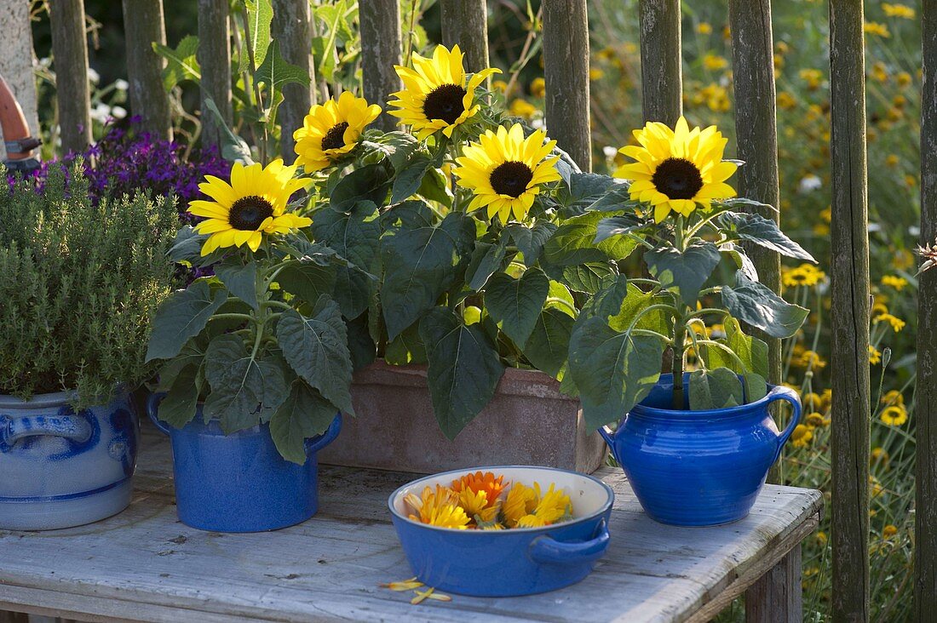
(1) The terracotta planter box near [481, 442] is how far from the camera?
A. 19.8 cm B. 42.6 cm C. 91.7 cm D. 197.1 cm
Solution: D.
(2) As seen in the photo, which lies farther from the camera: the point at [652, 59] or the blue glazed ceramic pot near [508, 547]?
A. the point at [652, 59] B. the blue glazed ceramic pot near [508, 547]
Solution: A.
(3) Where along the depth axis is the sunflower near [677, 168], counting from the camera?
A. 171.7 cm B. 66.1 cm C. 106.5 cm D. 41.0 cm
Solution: A.
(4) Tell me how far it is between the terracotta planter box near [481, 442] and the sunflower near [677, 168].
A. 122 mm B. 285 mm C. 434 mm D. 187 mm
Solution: C.
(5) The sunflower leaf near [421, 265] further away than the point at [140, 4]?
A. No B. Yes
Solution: A.
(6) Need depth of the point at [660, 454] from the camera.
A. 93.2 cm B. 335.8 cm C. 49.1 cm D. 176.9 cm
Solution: D.
